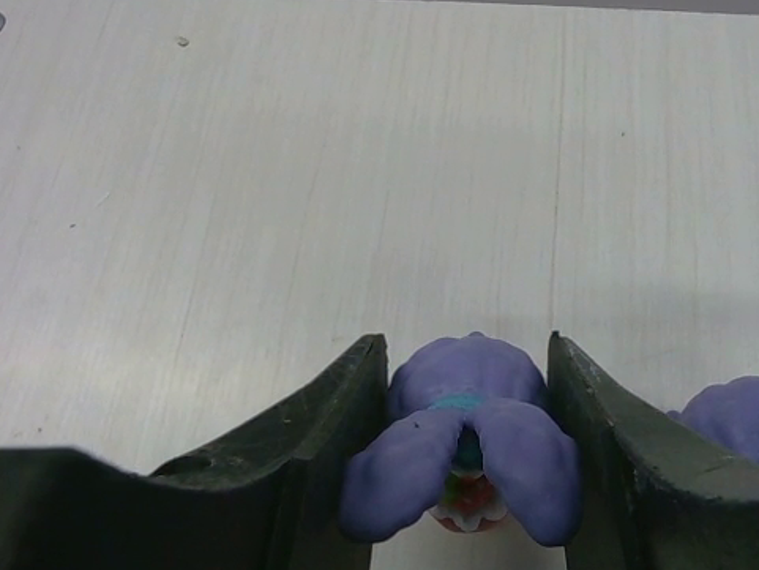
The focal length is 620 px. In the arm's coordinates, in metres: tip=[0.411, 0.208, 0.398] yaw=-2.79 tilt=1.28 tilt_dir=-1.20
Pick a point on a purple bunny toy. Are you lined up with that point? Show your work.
Purple bunny toy: at (461, 430)
Where the gripper would land, going straight down: (475, 379)
Error right in the picture ≈ 0.002 m
Error up in the picture ≈ -0.026 m
Picture right, in the arm's axes = (cos(yaw), sin(yaw)) = (cos(-2.79), sin(-2.79)) = (-0.939, -0.344)
Picture up, in the arm's axes = (-sin(yaw), cos(yaw)) = (0.344, -0.939)
Move = error right × picture right + error up × picture up = 0.002 × (-0.939, -0.344) + (-0.026) × (0.344, -0.939) = (-0.011, 0.024) m
New position = tip + move = (0.411, 0.208) + (-0.011, 0.024) = (0.400, 0.232) m
Distance to move = √((-0.011)² + 0.024²) = 0.026 m
Lined up (within 0.02 m)? 0.026 ≥ 0.02, so no
